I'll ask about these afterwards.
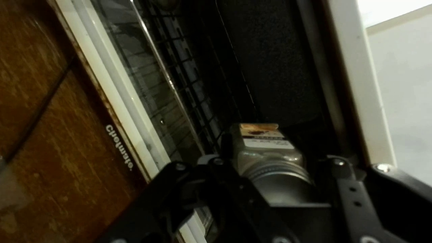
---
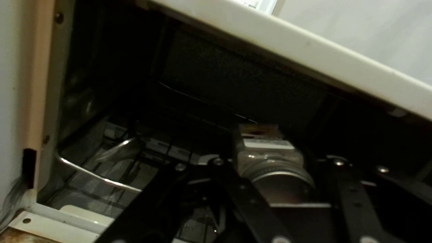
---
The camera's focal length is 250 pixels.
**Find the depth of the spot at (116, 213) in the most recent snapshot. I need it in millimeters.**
203 mm

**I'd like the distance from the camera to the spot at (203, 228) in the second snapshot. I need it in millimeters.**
225 mm

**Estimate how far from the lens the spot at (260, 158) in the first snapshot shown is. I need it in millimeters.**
143 mm

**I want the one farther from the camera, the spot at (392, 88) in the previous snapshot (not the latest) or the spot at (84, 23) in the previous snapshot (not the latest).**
The spot at (392, 88) in the previous snapshot (not the latest)

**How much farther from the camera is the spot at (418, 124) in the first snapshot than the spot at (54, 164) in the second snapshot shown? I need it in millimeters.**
1070 mm

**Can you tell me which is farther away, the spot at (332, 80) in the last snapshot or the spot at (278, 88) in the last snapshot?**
The spot at (278, 88) in the last snapshot

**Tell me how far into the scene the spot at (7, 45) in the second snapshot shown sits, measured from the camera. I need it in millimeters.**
108 mm

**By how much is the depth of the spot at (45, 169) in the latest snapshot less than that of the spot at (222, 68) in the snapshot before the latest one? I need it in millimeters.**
231 mm

